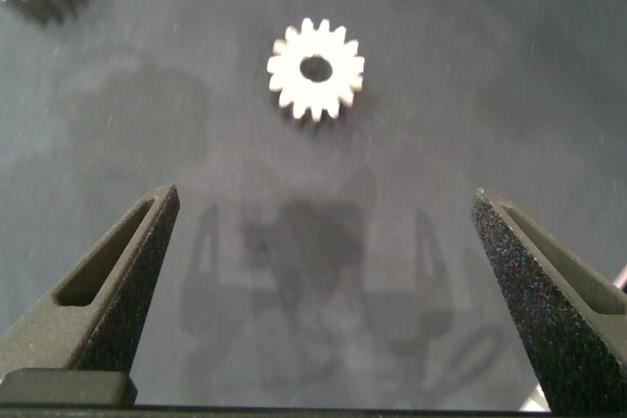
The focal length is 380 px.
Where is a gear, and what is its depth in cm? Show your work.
Location: (315, 65)
Opposite edges: (310, 111), (319, 25)
Apparent size = √((319 − 310)² + (111 − 25)²) = 86 px
Physical size ≈ 3.9 cm
Depth = focal length × physical size ÷ apparent size = 380 × 3.9 ÷ 86 = 17.2 cm
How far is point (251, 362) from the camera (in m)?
0.18
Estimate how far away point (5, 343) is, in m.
0.07
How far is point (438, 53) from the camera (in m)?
0.19
